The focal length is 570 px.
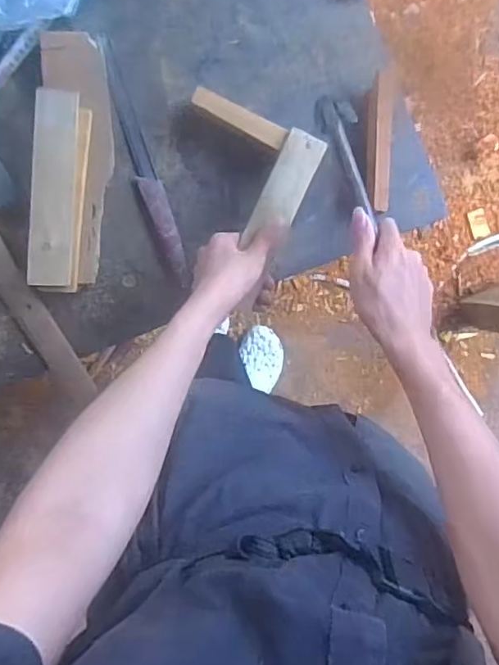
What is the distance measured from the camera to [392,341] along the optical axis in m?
0.526

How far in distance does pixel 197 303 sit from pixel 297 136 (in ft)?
0.838

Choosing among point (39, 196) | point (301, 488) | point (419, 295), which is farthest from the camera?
point (39, 196)

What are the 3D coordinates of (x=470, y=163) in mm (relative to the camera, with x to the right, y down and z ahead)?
(584, -447, 1450)

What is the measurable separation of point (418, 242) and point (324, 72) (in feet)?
2.737

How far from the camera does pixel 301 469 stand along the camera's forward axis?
514 mm

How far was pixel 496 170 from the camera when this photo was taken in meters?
1.451

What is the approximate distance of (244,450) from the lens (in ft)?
1.730

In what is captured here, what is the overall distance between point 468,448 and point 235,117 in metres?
0.450

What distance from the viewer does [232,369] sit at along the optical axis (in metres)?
0.863

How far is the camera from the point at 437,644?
0.406 m

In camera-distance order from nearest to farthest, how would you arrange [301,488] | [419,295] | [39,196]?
[301,488] → [419,295] → [39,196]

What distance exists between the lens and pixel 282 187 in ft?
2.172

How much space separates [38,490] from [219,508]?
0.142 m

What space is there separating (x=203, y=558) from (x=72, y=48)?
0.576 m

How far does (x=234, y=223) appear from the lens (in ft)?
2.414

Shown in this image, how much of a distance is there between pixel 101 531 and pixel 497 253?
1.323 metres

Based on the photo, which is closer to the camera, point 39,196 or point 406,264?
point 406,264

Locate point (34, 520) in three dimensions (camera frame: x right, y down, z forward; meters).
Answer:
(-0.135, 0.117, 0.378)

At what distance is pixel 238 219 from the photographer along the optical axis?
2.413 feet

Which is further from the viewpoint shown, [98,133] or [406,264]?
[98,133]

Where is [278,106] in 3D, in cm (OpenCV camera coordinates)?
(3.9, -29.7, 72.4)
